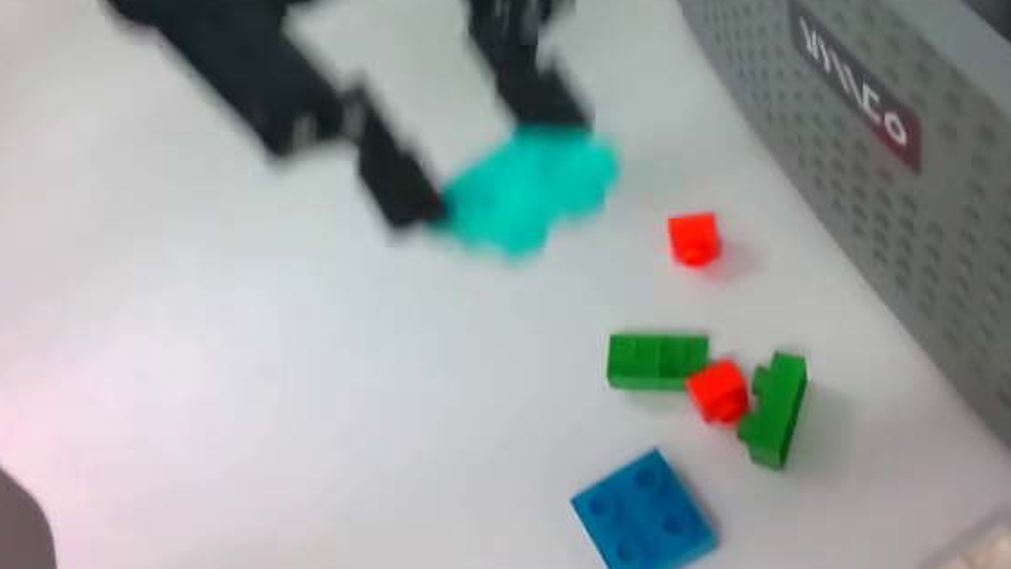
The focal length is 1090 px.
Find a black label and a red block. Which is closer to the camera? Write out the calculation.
Black label: pixel (894, 123), depth ≈ 26.0 cm
Red block: pixel (717, 391), depth ≈ 32.8 cm
Compare the depths: 26.0 < 32.8
Closer: black label
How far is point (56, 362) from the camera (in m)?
0.427
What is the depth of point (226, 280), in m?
0.426
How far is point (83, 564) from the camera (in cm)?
37.2
